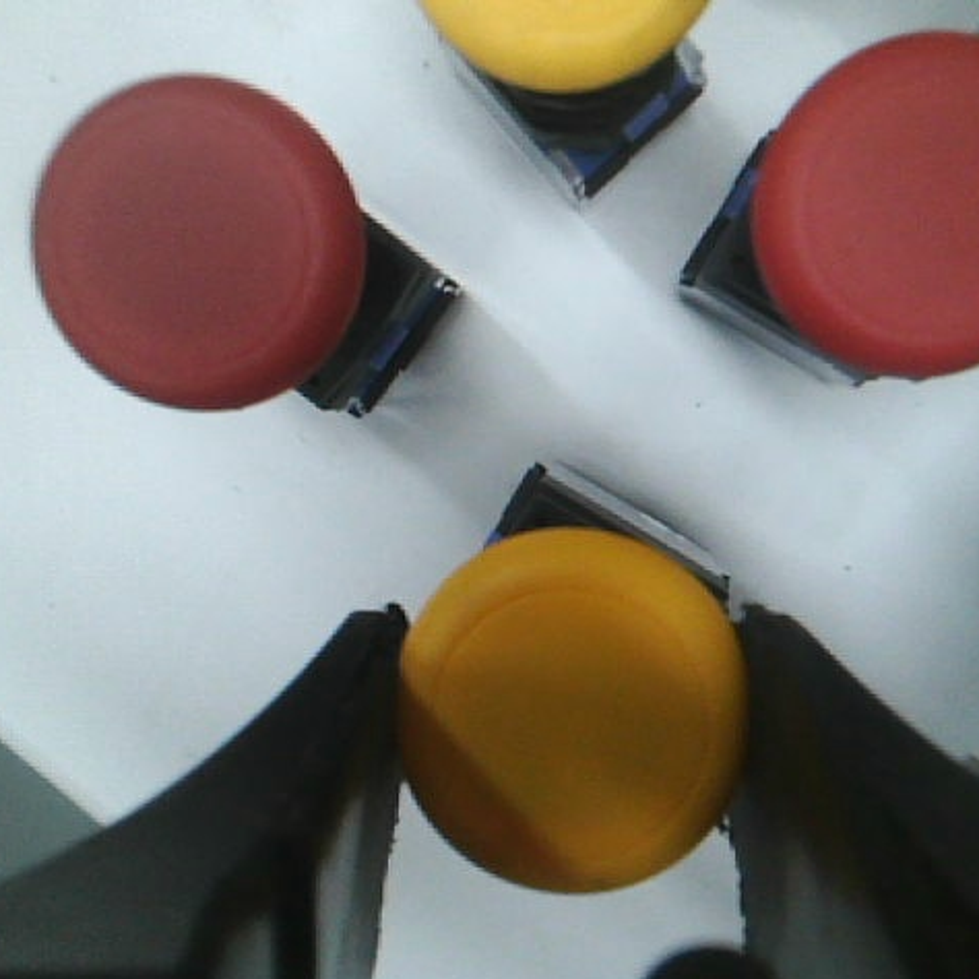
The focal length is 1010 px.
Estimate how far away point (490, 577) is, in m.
0.11
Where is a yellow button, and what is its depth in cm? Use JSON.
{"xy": [575, 701], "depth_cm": 11.0}
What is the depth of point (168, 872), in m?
0.07
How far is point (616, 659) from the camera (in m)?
0.11
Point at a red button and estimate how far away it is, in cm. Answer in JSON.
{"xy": [199, 236], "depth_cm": 11.7}
